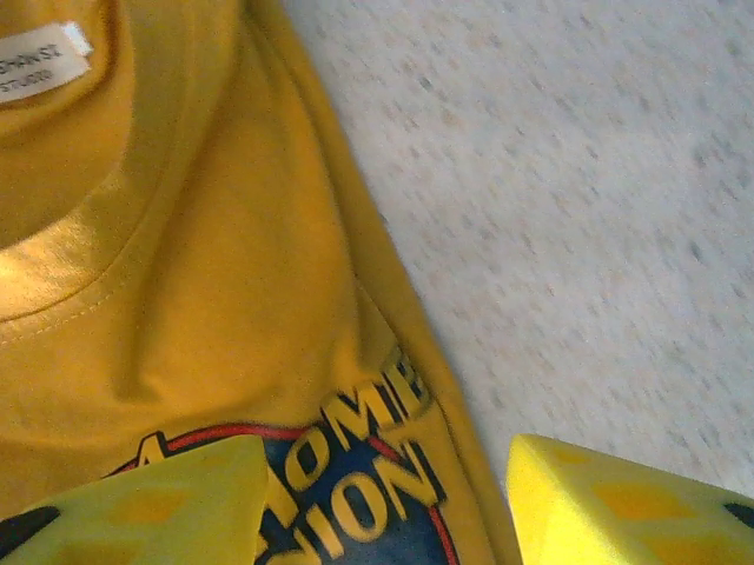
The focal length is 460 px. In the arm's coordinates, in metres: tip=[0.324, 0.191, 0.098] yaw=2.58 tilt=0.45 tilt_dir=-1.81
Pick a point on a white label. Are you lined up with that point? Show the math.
White label: pixel (40, 59)
Going straight down, the gripper lands at: (416, 376)
Offset right in the image ≈ -0.123 m
Offset up in the image ≈ 0.111 m
Image right, in the arm's axes = (cos(yaw), sin(yaw)) = (cos(2.58), sin(2.58)) = (-0.846, 0.533)
Image up, in the arm's axes = (-sin(yaw), cos(yaw)) = (-0.533, -0.846)
Move = offset right × image right + offset up × image up = -0.123 × (-0.846, 0.533) + 0.111 × (-0.533, -0.846) = (0.045, -0.159) m
Target = tip + move = (0.324, 0.191) + (0.045, -0.159) = (0.369, 0.032) m
Length of the move = √(0.045² + (-0.159)²) = 0.165 m
Lined up (within 0.02 m)? 0.165 ≥ 0.02, so no
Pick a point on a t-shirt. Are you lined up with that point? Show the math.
T-shirt: pixel (205, 287)
Going straight down, the gripper lands at: (416, 376)
Offset right in the image ≈ -0.067 m
Offset up in the image ≈ 0.033 m
Image right, in the arm's axes = (cos(yaw), sin(yaw)) = (cos(2.58), sin(2.58)) = (-0.846, 0.533)
Image up, in the arm's axes = (-sin(yaw), cos(yaw)) = (-0.533, -0.846)
Move = offset right × image right + offset up × image up = -0.067 × (-0.846, 0.533) + 0.033 × (-0.533, -0.846) = (0.039, -0.064) m
Target = tip + move = (0.324, 0.191) + (0.039, -0.064) = (0.363, 0.127) m
Length of the move = √(0.039² + (-0.064)²) = 0.075 m
Lined up (within 0.02 m)? 0.075 ≥ 0.02, so no
